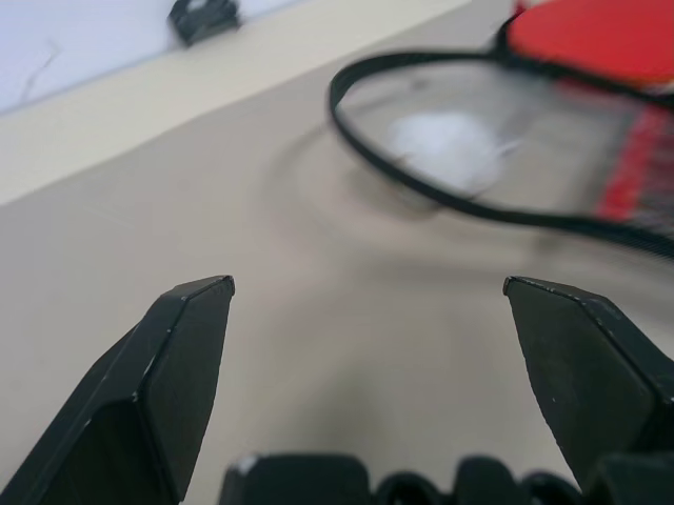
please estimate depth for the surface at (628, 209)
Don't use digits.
Eighteen centimetres.

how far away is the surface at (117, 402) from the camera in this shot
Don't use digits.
Six centimetres.

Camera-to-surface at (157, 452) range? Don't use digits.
Six centimetres.

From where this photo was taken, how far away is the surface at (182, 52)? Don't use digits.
Forty-nine centimetres.

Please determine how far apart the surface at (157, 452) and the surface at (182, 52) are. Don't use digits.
Fifty-four centimetres.

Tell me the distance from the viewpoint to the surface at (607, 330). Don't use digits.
Seven centimetres.

